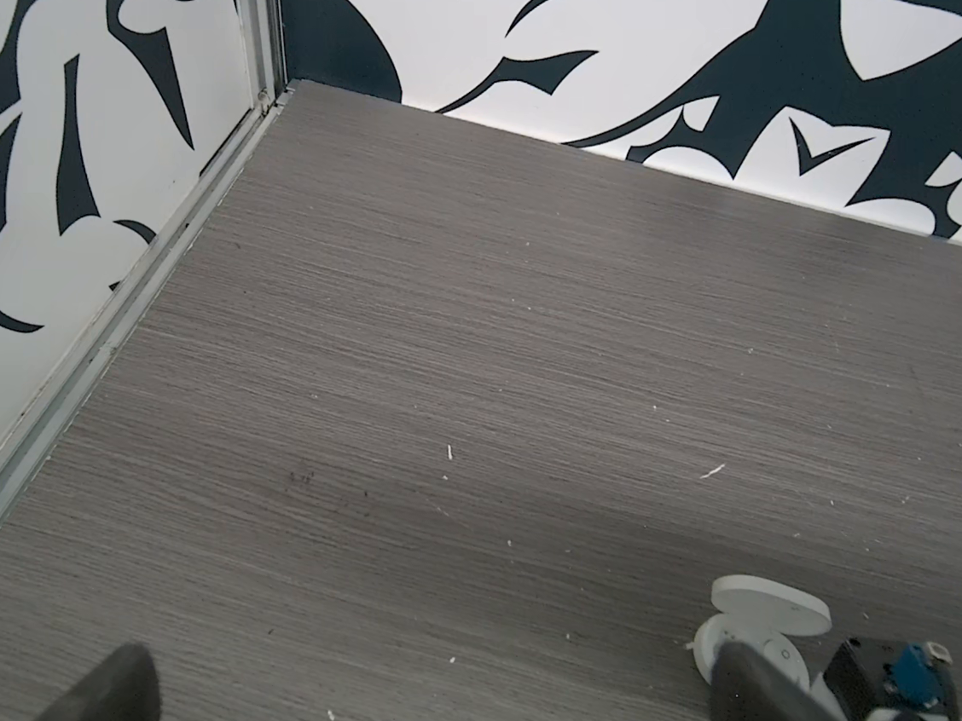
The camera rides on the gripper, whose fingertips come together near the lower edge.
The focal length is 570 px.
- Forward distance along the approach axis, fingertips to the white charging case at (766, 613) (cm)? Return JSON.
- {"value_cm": 15.7}
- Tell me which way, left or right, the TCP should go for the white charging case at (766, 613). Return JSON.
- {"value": "right"}
